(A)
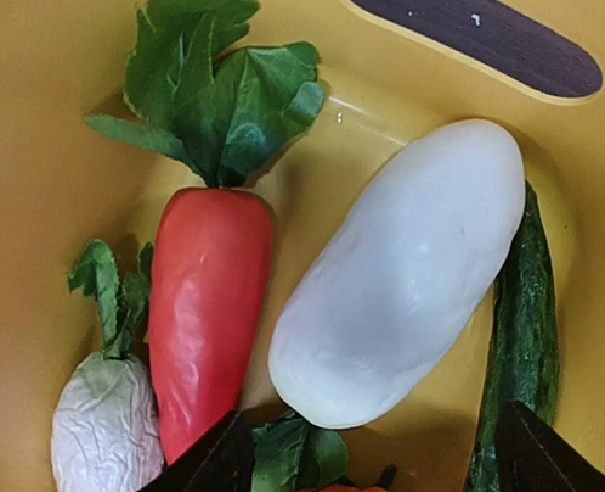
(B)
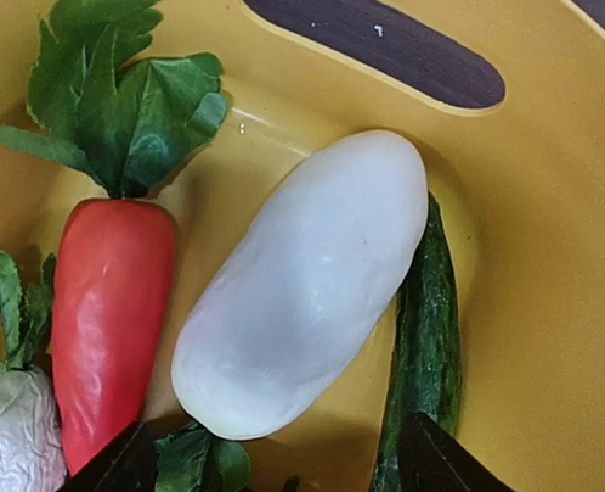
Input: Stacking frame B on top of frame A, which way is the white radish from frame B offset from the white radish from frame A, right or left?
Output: left
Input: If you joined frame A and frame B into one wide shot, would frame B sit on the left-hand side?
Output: no
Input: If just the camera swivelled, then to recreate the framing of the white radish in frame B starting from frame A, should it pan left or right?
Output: right
